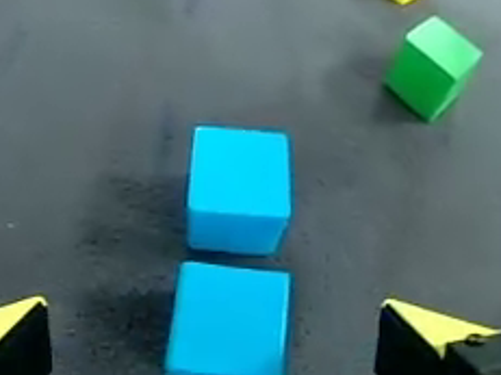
The blue cube at pixel (x=241, y=167) measures 2.9 cm across.
